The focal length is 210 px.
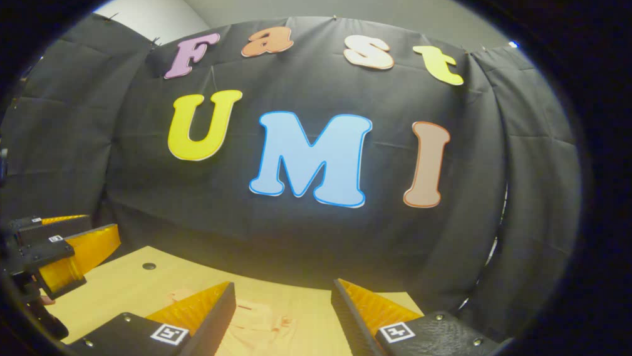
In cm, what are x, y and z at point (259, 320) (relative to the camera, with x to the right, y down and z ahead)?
(-12.8, 41.0, 37.1)

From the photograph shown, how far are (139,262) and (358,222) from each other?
0.781 m

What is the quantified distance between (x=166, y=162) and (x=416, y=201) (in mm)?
872

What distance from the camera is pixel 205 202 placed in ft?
1.918

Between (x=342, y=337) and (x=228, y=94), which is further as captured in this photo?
(x=228, y=94)

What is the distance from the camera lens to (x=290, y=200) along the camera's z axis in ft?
1.905

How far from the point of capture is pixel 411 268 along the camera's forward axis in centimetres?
59.5

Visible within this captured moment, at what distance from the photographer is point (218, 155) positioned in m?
0.592

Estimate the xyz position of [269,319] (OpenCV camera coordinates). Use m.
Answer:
(-0.106, 0.414, 0.385)

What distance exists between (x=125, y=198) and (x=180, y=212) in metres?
0.345

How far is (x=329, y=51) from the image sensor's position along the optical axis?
1.969ft

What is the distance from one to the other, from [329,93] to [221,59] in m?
0.496

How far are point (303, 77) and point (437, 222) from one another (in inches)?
27.85

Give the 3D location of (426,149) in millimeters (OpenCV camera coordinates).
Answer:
(352, -110, 557)

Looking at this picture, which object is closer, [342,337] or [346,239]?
[342,337]

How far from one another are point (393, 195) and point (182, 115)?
0.805 meters

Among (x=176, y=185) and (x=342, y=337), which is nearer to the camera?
(x=342, y=337)

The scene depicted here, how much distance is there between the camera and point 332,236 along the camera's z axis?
58.3 cm

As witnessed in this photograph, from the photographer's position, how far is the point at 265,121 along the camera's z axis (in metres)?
0.598

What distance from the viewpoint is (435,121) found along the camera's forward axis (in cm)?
56.1

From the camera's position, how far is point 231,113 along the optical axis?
606 millimetres
